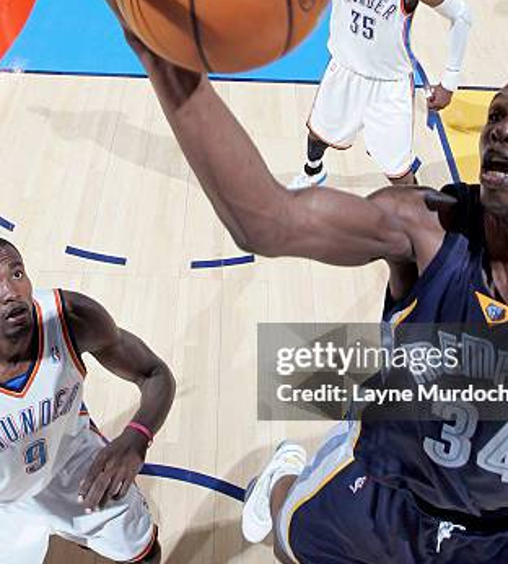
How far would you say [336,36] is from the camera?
4.02 m

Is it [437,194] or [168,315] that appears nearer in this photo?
[437,194]

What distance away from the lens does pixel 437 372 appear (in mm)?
1957

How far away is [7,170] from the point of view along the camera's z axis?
452cm

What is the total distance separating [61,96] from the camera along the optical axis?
510cm

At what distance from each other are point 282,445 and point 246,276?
1223 mm

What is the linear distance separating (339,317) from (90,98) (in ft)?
7.61

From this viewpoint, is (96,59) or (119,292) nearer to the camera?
(119,292)

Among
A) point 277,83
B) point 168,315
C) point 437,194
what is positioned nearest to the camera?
point 437,194

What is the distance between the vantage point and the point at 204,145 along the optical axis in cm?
148

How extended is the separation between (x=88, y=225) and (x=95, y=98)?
124cm

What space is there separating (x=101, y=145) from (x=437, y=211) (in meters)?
3.21

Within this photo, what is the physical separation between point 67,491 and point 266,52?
152cm

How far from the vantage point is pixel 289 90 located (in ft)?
17.5

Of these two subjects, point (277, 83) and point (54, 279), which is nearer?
point (54, 279)

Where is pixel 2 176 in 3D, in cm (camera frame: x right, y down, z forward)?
(-141, -59, 447)

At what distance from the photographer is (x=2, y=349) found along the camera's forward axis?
7.51ft

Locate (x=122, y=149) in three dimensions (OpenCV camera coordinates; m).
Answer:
(-0.78, -0.79, 4.75)

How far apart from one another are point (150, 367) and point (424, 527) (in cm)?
91

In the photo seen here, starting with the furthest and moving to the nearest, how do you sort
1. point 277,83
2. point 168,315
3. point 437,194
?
1. point 277,83
2. point 168,315
3. point 437,194

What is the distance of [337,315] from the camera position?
154 inches

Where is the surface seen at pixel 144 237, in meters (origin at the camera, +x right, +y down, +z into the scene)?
(-0.57, -0.23, 4.21)

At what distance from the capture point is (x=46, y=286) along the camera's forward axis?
3.91 metres
